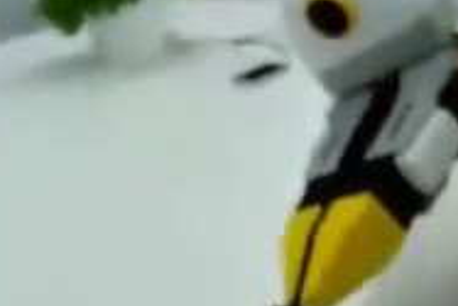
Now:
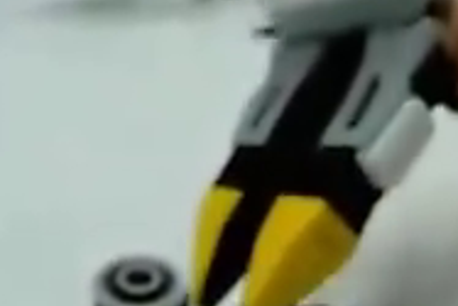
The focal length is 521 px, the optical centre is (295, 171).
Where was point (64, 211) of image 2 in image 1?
out of view
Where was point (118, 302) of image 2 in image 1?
out of view
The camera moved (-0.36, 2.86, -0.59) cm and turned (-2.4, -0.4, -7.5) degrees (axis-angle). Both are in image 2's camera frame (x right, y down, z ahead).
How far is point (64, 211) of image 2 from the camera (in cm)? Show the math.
Same point in image 1: out of view, so can't triangulate
Depth by eye ≈ 28.6 cm
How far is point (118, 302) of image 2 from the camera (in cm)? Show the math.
Same point in image 1: out of view, so can't triangulate
Depth by eye ≈ 20.3 cm
